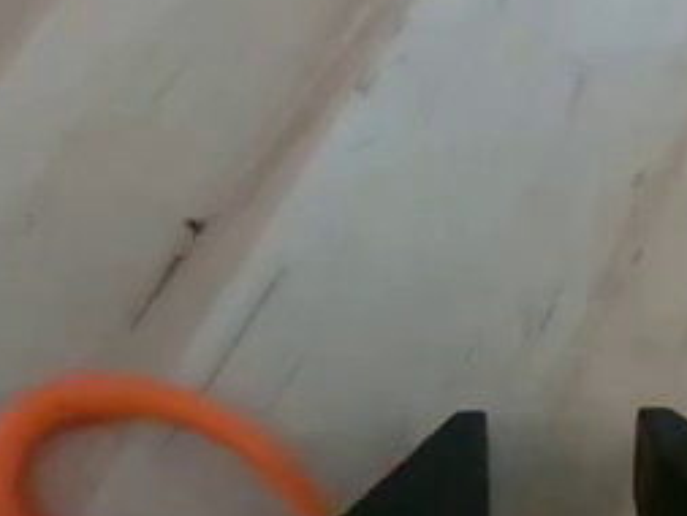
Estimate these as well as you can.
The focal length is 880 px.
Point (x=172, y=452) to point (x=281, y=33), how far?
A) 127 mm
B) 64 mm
B
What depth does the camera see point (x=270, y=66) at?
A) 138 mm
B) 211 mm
A
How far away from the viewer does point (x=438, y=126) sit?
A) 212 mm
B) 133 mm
B
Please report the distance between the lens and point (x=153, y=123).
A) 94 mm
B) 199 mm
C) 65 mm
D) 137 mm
D
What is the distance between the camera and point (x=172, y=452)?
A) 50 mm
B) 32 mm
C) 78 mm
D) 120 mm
D
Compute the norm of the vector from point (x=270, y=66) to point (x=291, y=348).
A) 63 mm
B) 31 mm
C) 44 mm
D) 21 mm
C
